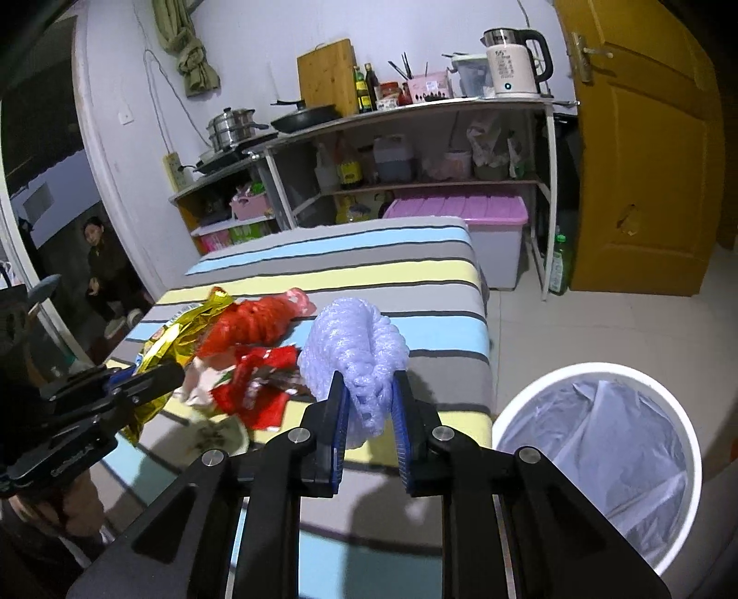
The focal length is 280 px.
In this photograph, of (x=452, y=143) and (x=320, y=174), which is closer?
(x=452, y=143)

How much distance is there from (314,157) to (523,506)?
1.443 m

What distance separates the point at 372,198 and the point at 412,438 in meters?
1.332

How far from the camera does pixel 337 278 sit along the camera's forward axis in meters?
0.364

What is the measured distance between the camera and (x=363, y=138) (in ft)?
3.649

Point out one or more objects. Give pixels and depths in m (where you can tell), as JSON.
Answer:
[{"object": "pale lilac foam net", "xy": [354, 349]}, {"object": "metal shelf", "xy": [415, 109], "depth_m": 0.719}, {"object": "white bin", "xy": [594, 367], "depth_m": 0.211}, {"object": "yellow door", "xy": [645, 161]}, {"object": "person", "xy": [105, 277]}, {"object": "pink-lidded box", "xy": [461, 212]}]

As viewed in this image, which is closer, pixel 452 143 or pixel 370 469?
pixel 370 469

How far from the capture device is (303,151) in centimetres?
116.7

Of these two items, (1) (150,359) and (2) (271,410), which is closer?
(1) (150,359)

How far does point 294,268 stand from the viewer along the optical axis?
41.8 cm

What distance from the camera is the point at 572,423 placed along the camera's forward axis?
24.3 cm

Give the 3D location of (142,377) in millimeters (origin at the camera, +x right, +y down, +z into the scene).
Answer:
(-132, 40, 125)

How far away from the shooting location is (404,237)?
409 mm

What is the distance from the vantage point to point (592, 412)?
0.221m

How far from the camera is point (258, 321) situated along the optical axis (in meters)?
0.266

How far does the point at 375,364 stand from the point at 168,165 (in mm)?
1612

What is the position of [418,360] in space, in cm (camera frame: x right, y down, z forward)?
(4.2, 4.2, 22.9)

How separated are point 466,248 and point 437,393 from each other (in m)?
0.227
